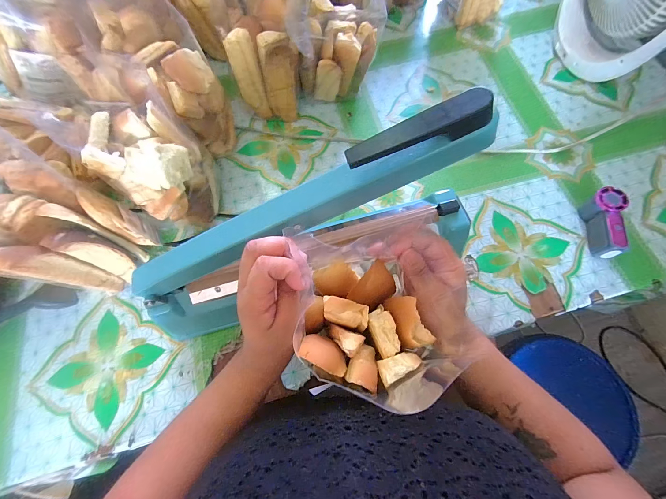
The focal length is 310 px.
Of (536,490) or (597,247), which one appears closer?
(536,490)

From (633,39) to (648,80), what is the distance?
0.13 m

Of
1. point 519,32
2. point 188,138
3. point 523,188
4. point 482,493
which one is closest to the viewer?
point 482,493

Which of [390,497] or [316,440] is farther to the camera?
[316,440]

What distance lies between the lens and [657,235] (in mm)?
444

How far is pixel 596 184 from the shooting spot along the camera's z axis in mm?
473

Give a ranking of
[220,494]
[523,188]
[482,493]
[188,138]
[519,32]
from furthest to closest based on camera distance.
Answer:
[519,32] > [523,188] > [188,138] > [220,494] > [482,493]

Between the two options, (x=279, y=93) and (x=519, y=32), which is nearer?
(x=279, y=93)

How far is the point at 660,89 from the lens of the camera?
52.3cm

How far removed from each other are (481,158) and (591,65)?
250 mm

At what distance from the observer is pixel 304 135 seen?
1.752 ft

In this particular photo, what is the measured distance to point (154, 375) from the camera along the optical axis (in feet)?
1.30

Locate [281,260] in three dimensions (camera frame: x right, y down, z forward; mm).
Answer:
(-38, 8, 227)

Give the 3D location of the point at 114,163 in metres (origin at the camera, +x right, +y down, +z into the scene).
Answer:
(-0.236, -0.093, 0.331)

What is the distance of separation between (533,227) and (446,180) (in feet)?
0.47

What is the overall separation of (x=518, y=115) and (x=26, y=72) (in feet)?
2.52

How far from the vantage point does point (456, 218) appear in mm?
372

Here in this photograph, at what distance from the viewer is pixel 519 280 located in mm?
422

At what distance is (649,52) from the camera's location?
43.9 cm

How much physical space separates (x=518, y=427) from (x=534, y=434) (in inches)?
0.51

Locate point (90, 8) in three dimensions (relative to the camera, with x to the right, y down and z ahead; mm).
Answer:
(-336, -334, 426)

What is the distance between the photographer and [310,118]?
0.55 metres

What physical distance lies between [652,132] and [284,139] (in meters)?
0.61
